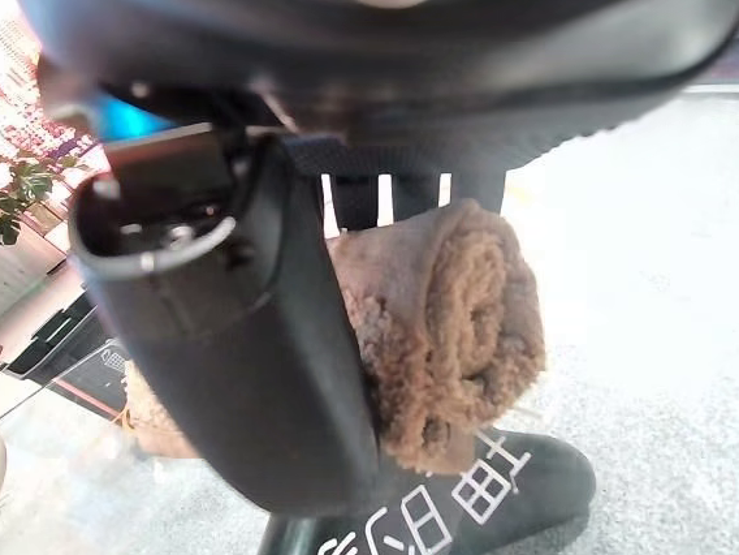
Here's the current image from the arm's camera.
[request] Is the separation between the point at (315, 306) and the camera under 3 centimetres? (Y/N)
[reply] N.
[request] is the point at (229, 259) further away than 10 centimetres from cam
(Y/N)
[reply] N.
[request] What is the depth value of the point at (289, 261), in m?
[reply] Approximately 0.059 metres.
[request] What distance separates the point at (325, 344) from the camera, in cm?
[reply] Approximately 6.8 centimetres.
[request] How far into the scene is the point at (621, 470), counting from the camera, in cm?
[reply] Approximately 38.2 centimetres.
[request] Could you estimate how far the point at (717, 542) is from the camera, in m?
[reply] Approximately 0.311 metres.
